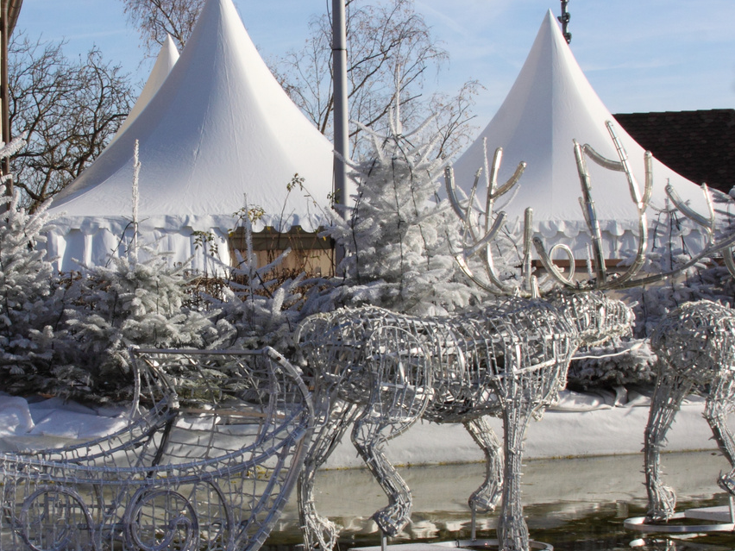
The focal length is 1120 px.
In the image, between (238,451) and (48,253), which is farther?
(48,253)

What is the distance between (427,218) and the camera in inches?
455

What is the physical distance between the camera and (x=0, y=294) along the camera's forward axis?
11.3 metres

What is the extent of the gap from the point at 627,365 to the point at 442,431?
2543 millimetres

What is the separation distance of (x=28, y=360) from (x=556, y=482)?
206 inches

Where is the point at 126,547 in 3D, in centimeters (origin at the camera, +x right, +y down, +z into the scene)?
(-112, 127, 510)

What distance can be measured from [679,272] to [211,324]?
577 centimetres

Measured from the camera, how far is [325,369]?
593 cm

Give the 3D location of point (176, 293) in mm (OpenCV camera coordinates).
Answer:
(-1937, 184, 11234)

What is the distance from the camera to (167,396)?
6190 millimetres

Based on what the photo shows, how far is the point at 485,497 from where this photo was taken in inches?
263

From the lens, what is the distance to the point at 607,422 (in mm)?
11859

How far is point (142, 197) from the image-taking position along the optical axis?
13.8 metres

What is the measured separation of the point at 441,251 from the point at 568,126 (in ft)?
19.5

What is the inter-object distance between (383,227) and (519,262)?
2.91 m

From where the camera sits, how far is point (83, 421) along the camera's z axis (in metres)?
10.3

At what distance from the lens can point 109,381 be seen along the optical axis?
36.1ft

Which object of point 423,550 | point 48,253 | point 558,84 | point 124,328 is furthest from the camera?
point 558,84

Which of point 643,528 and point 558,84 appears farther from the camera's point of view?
point 558,84

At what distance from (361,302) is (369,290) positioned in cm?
17

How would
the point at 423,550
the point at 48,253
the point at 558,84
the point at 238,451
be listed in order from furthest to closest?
the point at 558,84, the point at 48,253, the point at 423,550, the point at 238,451

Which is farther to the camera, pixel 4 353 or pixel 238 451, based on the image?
pixel 4 353

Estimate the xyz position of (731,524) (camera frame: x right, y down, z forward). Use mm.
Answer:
(2384, 1640, 7476)
